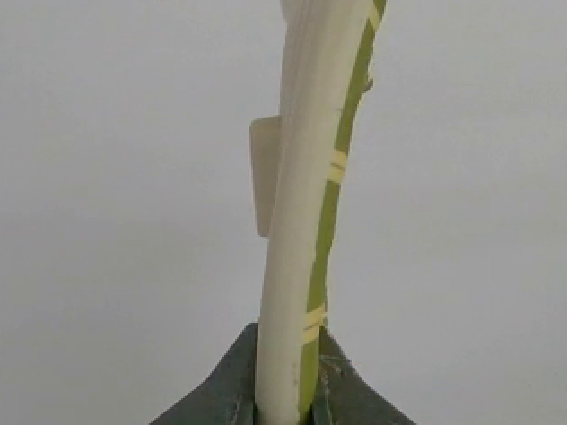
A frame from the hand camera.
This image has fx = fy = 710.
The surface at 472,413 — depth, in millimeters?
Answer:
557 mm
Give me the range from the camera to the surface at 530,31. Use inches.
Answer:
19 in
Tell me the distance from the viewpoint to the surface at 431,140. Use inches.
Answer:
19 in
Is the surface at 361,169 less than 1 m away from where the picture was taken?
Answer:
yes
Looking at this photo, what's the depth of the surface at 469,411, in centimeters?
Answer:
56 cm
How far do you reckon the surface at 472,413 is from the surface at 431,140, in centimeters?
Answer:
23 cm
